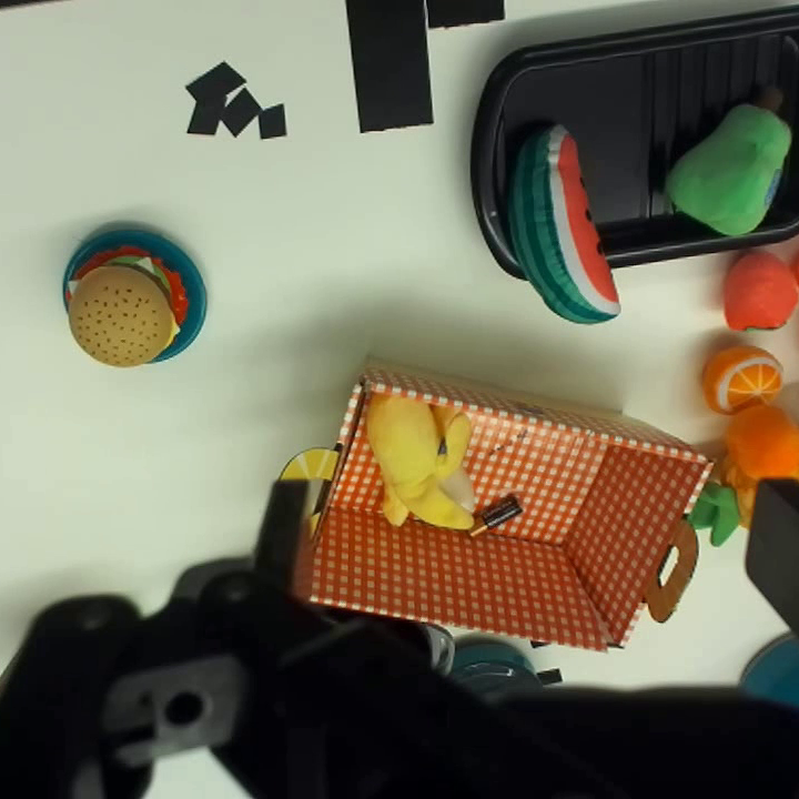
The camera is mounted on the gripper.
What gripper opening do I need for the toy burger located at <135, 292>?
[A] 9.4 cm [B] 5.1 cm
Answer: [A]
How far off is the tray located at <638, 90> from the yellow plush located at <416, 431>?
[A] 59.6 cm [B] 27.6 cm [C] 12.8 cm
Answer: [B]
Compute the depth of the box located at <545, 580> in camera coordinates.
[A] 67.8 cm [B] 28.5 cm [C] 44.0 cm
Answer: [A]
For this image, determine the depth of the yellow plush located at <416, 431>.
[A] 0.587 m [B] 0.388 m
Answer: [A]
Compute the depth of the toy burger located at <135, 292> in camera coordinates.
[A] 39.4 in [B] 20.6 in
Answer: [B]
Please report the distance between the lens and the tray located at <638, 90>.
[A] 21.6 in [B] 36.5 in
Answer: [A]
